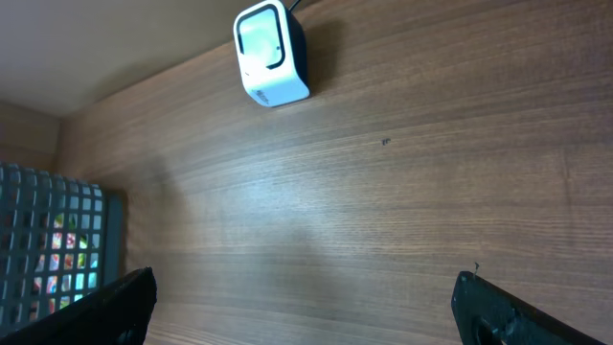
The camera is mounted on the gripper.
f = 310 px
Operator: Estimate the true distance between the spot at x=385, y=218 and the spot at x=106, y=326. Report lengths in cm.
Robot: 33.3 cm
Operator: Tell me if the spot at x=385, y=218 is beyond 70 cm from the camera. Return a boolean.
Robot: false
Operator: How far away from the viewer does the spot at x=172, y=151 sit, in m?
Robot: 0.602 m
